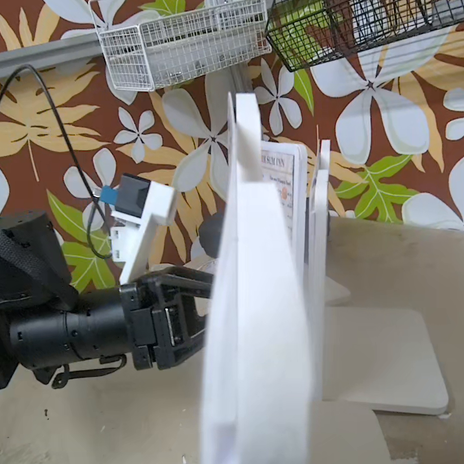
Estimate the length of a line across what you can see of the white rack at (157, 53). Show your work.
Real size ~ 29.3 cm
Edges: (101, 50), (267, 39)
Size in the image = sqrt((267 - 101)**2 + (50 - 39)**2) = 166 px
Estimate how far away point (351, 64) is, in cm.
65.5
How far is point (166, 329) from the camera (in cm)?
29.6
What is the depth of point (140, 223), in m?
0.31
